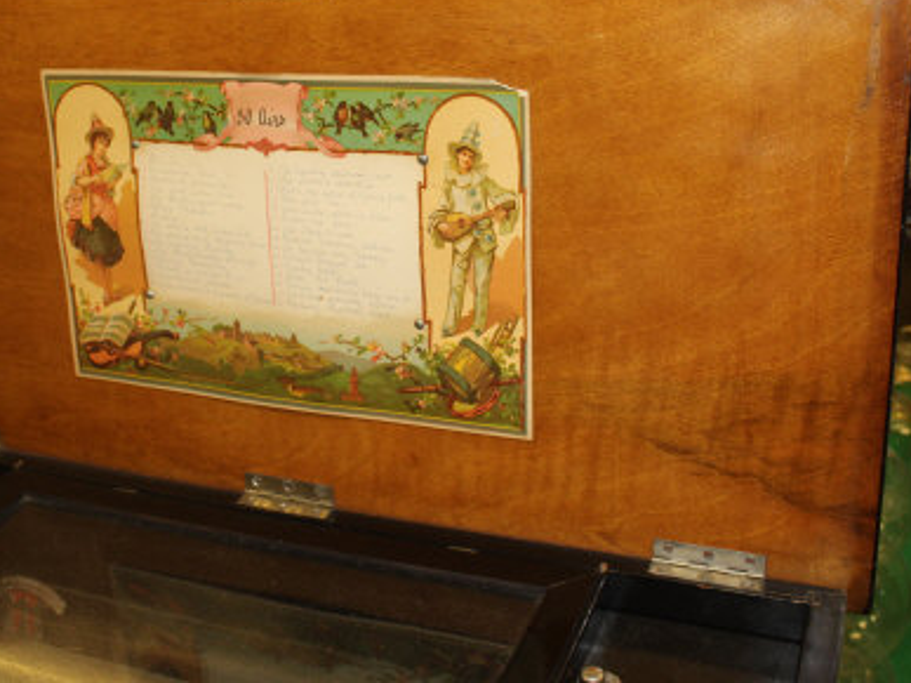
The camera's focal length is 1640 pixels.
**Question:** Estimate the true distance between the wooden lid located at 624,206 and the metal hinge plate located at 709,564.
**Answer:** 186 mm.

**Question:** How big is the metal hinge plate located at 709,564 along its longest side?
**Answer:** 56 mm.

